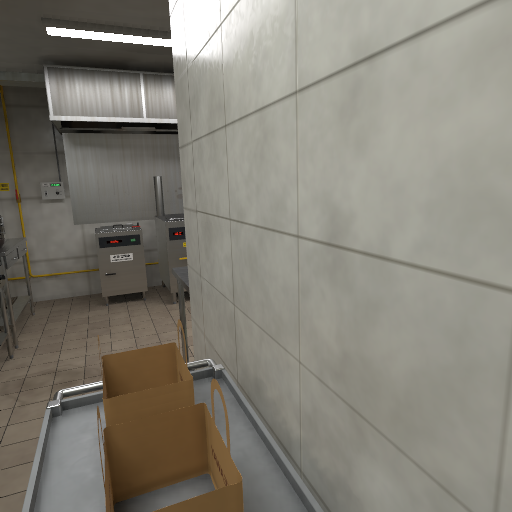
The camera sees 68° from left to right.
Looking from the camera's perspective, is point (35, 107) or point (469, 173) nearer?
point (469, 173)

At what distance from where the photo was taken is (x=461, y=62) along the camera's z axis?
359 mm

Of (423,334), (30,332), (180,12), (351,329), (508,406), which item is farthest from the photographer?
(30,332)

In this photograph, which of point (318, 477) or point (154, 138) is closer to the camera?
point (318, 477)

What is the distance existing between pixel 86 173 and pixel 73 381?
2.77 meters

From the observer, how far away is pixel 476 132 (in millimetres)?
353

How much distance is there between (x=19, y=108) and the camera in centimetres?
420.5

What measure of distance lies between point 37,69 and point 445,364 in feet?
14.77

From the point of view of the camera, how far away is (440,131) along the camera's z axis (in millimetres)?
389

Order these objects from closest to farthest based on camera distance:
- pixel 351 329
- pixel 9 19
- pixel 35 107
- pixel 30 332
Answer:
pixel 351 329 < pixel 9 19 < pixel 30 332 < pixel 35 107

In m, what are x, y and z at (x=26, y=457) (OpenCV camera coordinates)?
(-1.180, 1.036, 1.938)

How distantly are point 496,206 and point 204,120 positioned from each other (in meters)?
1.01

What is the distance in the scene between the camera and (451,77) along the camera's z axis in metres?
0.37

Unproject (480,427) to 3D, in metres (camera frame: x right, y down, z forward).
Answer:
(0.228, 0.174, 0.382)

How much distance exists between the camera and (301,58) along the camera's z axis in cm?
62.3

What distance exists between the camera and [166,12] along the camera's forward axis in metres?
2.57

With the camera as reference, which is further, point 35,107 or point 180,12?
point 35,107

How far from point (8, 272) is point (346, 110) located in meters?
4.96

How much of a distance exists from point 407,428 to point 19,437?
2346mm

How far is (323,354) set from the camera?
658 millimetres

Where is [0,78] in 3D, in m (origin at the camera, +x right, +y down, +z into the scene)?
(-2.529, -1.757, 3.733)

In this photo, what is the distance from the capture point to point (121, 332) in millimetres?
3542

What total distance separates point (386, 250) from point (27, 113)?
4.92 m
